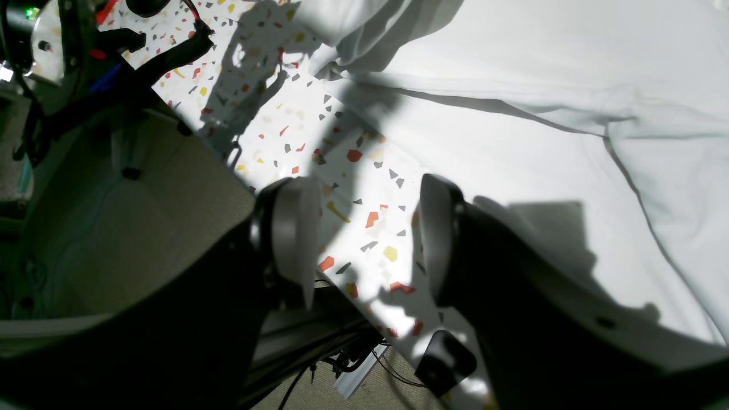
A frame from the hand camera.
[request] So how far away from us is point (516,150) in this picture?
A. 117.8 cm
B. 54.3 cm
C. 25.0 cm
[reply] C
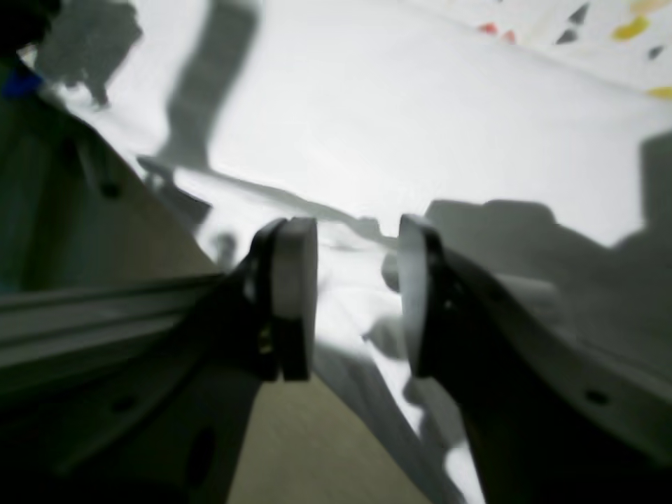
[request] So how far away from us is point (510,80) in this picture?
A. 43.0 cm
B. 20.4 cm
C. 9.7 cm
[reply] B
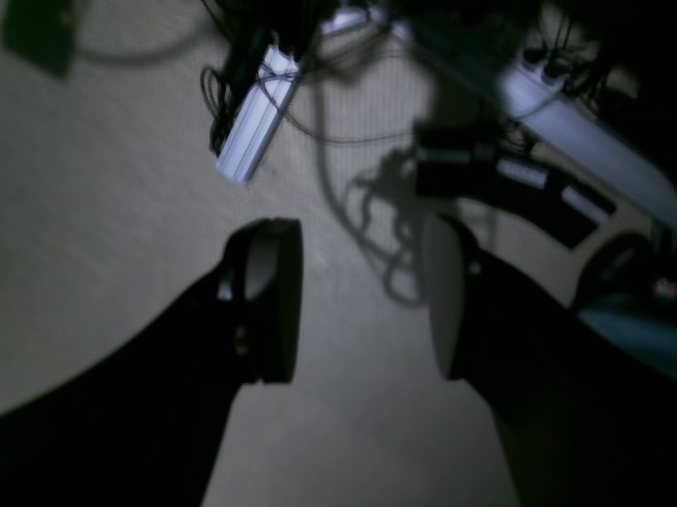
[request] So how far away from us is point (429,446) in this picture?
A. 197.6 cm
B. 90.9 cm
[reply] B
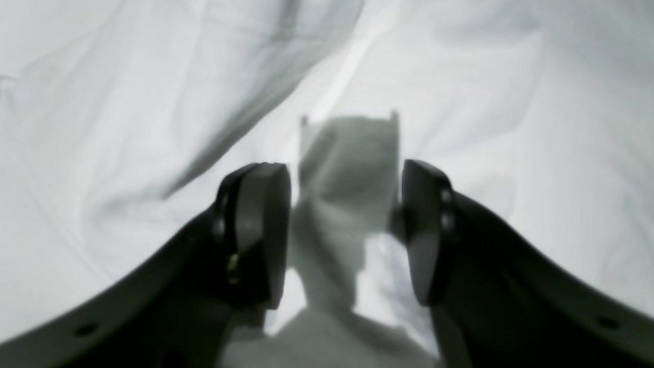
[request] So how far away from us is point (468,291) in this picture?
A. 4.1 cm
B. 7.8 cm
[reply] B
